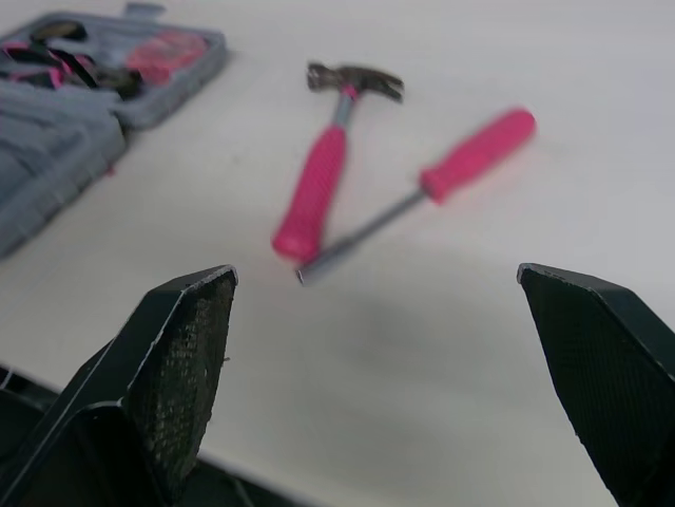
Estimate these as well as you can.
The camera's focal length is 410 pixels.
Question: Please report the distance between the lens and point [427, 207]. I need it in cm. Roughly is fine. Digits only.
Answer: 22

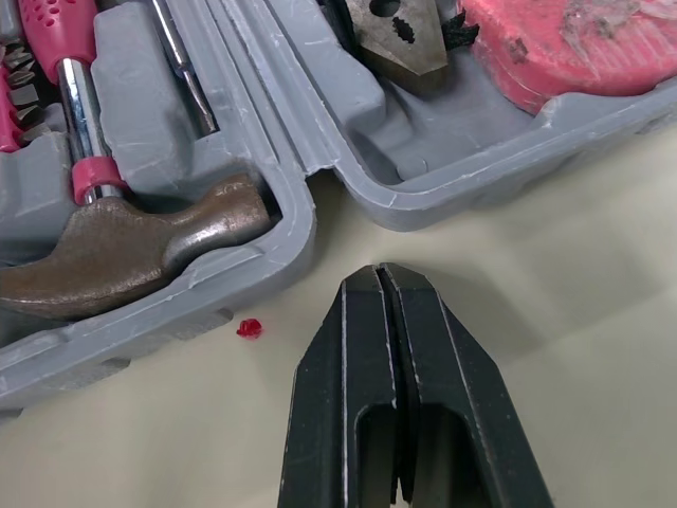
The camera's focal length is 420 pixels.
Question: Please report the distance between the lens and point [398, 285]. I need it in cm. Roughly is fine. Digits only.
Answer: 9

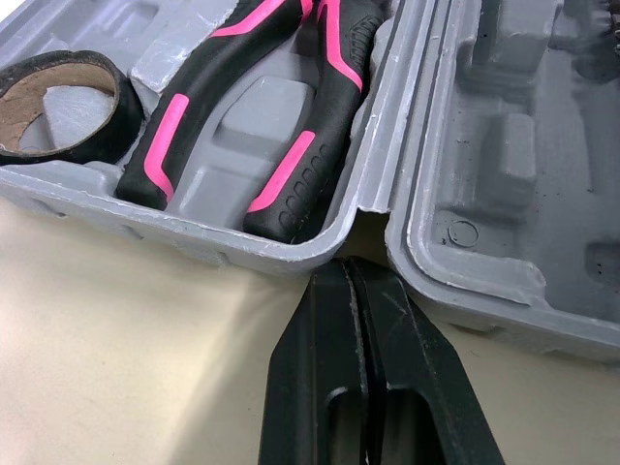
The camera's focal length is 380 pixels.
Question: Please report the distance between the lens and point [120, 29]. I need it in cm. Roughly is fine. Digits only.
Answer: 14

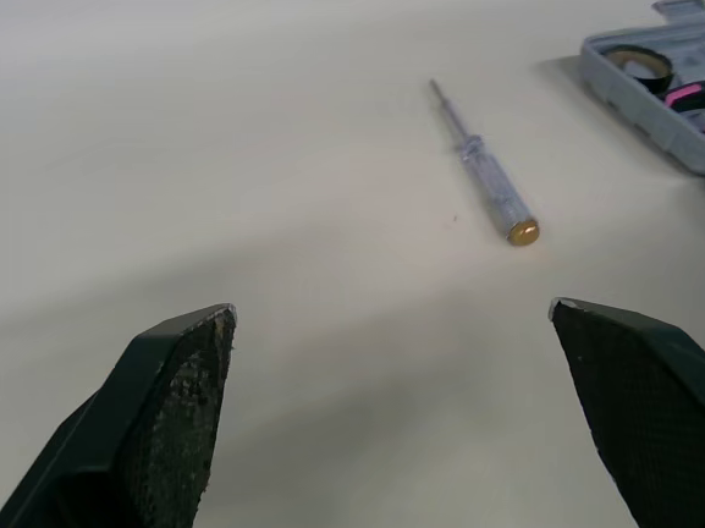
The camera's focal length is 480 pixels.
Question: Please report the distance between the lens and point [466, 171]. I need it in cm. Roughly is fine. Digits only.
Answer: 23

